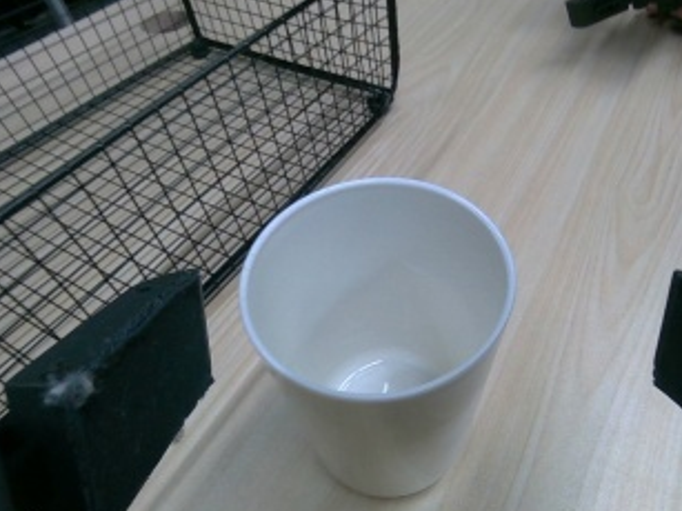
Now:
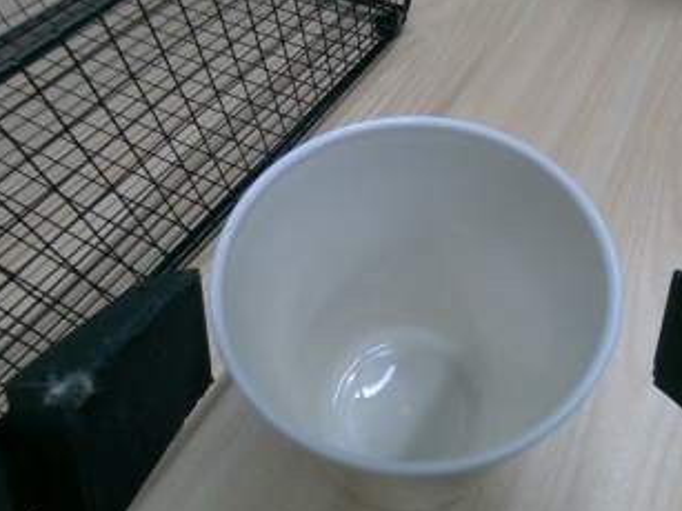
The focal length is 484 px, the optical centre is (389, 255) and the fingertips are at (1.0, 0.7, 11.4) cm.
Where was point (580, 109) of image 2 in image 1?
[540, 170]
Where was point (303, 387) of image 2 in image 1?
[307, 388]
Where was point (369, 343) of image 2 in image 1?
[360, 360]
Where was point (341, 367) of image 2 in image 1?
[338, 379]
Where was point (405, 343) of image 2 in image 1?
[389, 360]
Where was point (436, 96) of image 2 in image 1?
[418, 162]
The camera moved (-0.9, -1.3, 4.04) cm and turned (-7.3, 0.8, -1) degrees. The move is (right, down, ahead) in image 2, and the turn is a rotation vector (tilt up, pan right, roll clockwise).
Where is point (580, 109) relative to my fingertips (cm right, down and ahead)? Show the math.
Match in image 1: (540, 170)
Lens distortion: small
Without the rotation = (540, 170) rotated by (7.3, -0.8, 1) degrees = (539, 108)
Parallax in x = 539 - 580 = -41 px
Pixels from centre = 539 - 389 = 150 px
Depth = (focal length * move right - pixels from centre * move ahead) / parallax = (484 * (-0.9) - 150 * 4.04) / (-41) = (-435.6 - 606) / (-41) = -1041.6 / (-41) = 25.4 cm
Right of the camera = (x - centre x) * depth / focal length = (580 - 389) * 25.4 / 484 = 10.0 cm
Down from the camera = (y - centre y) * depth / focal length = (109 - 255) * 25.4 / 484 = -7.7 cm
Offset = (right, down, depth) - fingertips = (10.0, -7.7, 25.4) - (1.0, 0.7, 11.4) = (9.0, -8.4, 14.0) cm
Is that point where the fingertips would close? no
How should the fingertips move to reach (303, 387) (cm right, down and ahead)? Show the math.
Match in image 1: (307, 388)
Lens distortion: small
Without the rotation = (307, 388) rotated by (7.3, -0.8, 1) degrees = (301, 322)
Parallax in y = 322 - 387 = -65 px
Pixels from centre = 322 - 255 = 67 px
Depth = (focal length * move down - pixels from centre * move ahead) / parallax = (484 * (-1.3) - 67 * 4.04) / (-65) = (-629.2 - 270.68) / (-65) = -899.88 / (-65) = 13.8 cm
Right of the camera = (x - centre x) * depth / focal length = (303 - 389) * 13.8 / 484 = -2.5 cm
Down from the camera = (y - centre y) * depth / focal length = (387 - 255) * 13.8 / 484 = 3.8 cm
Offset = (right, down, depth) - fingertips = (-2.5, 3.8, 13.8) - (1.0, 0.7, 11.4) = (-3.5, 3.1, 2.4) cm
Is that point where the fingertips would close? no
